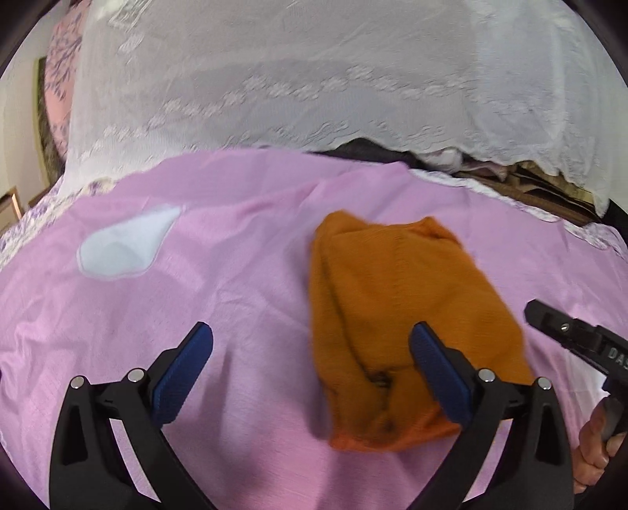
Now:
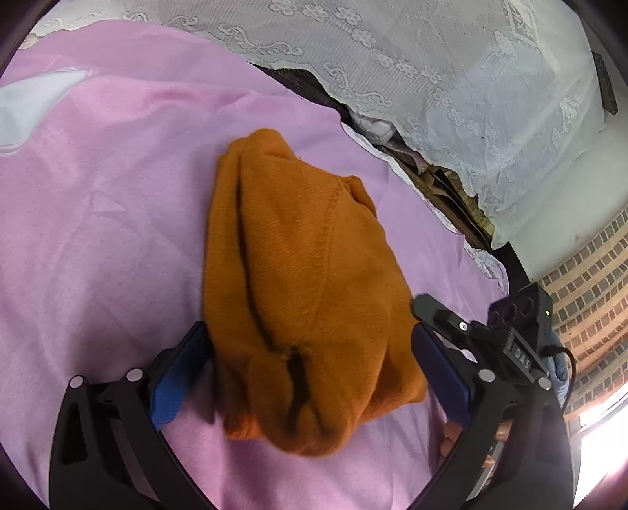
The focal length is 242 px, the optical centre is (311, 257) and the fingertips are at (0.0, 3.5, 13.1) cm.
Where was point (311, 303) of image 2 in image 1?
[392, 336]
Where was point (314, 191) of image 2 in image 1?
[383, 248]
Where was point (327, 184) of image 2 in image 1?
[392, 238]
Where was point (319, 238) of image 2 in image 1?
[393, 283]
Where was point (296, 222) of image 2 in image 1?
[371, 277]
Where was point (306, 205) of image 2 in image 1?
[378, 261]
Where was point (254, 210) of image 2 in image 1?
[337, 278]
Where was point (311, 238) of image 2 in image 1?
[386, 285]
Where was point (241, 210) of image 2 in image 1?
[329, 280]
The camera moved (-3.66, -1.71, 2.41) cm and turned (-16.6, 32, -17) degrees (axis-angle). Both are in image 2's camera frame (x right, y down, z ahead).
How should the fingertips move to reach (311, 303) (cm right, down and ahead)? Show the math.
Same point in image 1: (392, 336)
Lens distortion: small
Corrected for the turn = (392, 336) rotated by (16.6, -32, 17) degrees = (238, 261)
Parallax in x = 238 - 311 = -73 px
Pixels from centre = 238 - 311 = -73 px
Depth = (focal length * move right - pixels from centre * move ahead) / parallax = (242 * (-3.66) - (-73) * 2.41) / (-73) = (-885.72 - (-175.93)) / (-73) = -709.79 / (-73) = 9.7 cm
Right of the camera = (x - centre x) * depth / focal length = (311 - 311) * 9.7 / 242 = 0.0 cm
Down from the camera = (y - centre y) * depth / focal length = (303 - 257) * 9.7 / 242 = 1.8 cm
Offset = (right, down, depth) - fingertips = (0.0, 1.8, 9.7) - (0.0, 3.5, 13.1) = (0.0, -1.7, -3.4) cm
Between the fingers? no
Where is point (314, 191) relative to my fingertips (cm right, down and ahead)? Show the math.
Same point in image 1: (383, 248)
Lens distortion: small
Corrected for the turn = (383, 248) rotated by (16.6, -32, 17) degrees = (256, 176)
Parallax in x = 256 - 314 = -58 px
Pixels from centre = 256 - 311 = -55 px
Depth = (focal length * move right - pixels from centre * move ahead) / parallax = (242 * (-3.66) - (-55) * 2.41) / (-58) = (-885.72 - (-132.55)) / (-58) = -753.17 / (-58) = 13.0 cm
Right of the camera = (x - centre x) * depth / focal length = (314 - 311) * 13.0 / 242 = 0.2 cm
Down from the camera = (y - centre y) * depth / focal length = (191 - 257) * 13.0 / 242 = -3.5 cm
Offset = (right, down, depth) - fingertips = (0.2, -3.5, 13.0) - (0.0, 3.5, 13.1) = (0.2, -7.0, -0.1) cm
Between the fingers? no
